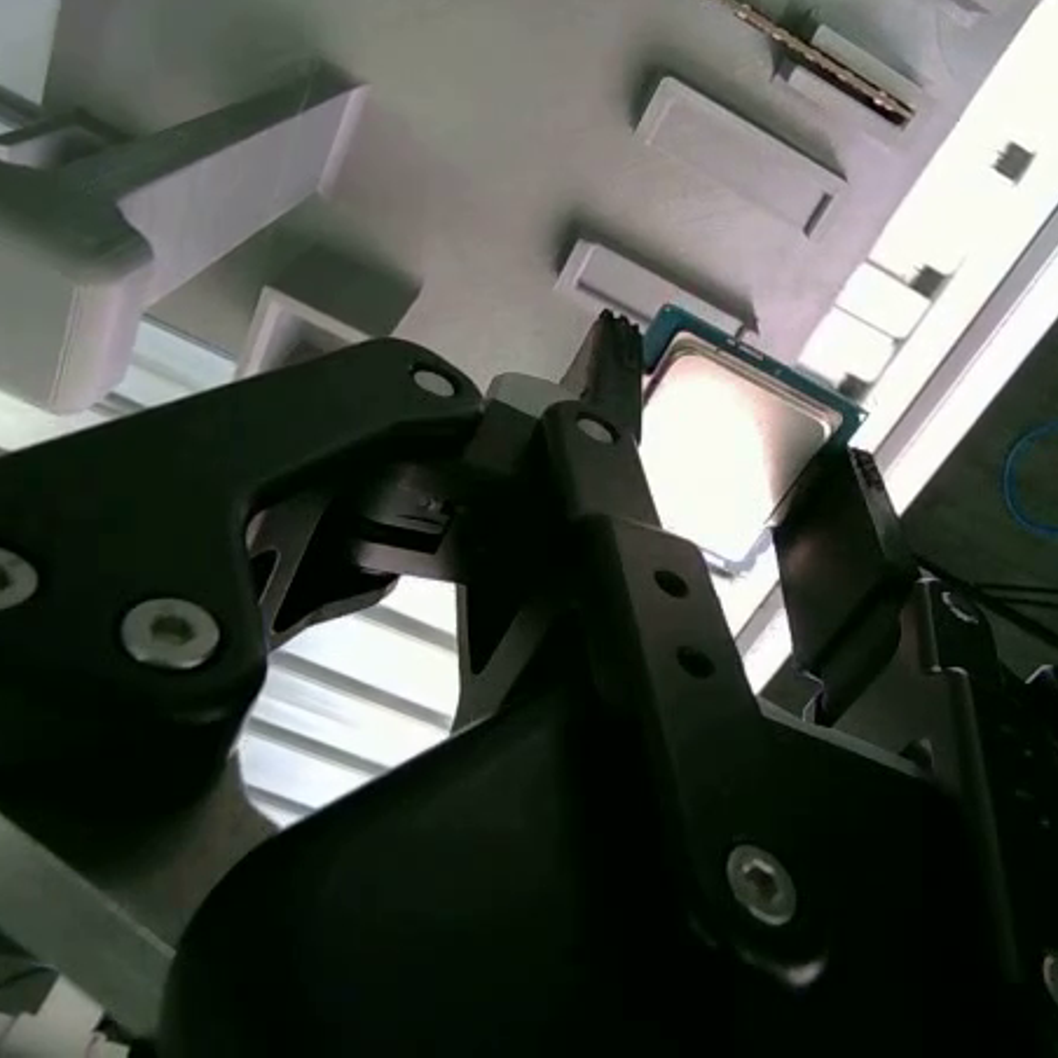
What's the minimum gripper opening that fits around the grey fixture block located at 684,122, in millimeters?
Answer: ~17 millimeters.
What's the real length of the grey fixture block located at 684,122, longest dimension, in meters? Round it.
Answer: ~0.05 meters.
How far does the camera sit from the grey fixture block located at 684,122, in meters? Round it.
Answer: ~0.24 meters.
